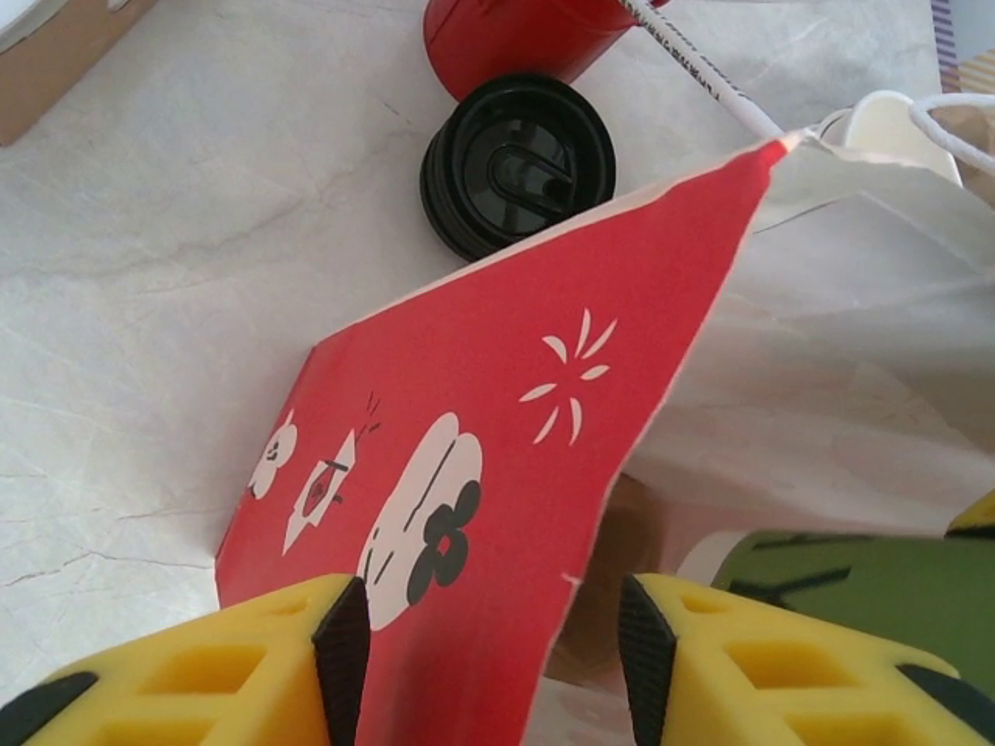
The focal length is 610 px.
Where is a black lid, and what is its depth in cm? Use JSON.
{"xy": [520, 159], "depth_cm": 31.4}
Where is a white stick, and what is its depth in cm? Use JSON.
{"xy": [661, 30], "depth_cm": 22.6}
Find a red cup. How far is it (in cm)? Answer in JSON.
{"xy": [478, 39], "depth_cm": 30.6}
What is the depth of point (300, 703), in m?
0.064
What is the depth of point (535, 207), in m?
0.317
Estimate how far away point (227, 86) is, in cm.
29.2
